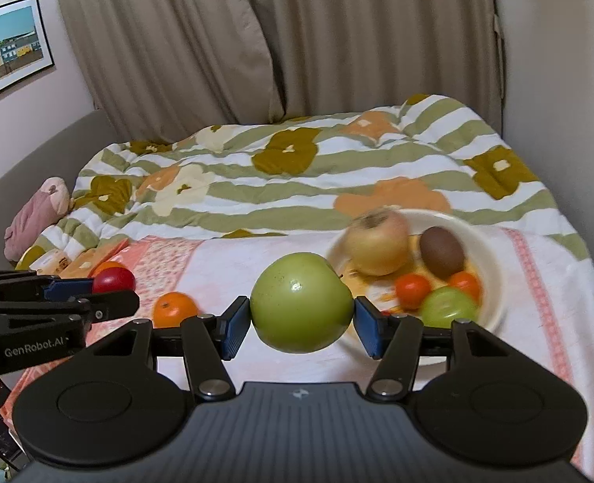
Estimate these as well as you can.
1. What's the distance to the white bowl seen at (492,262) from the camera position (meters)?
roughly 0.263 m
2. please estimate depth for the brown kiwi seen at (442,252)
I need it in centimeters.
roughly 28.3 cm
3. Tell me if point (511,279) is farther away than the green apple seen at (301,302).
yes
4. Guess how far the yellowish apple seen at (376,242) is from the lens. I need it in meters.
roughly 0.284 m
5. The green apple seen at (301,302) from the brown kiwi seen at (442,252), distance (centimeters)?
roughly 22.0 cm
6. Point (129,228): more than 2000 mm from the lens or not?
no
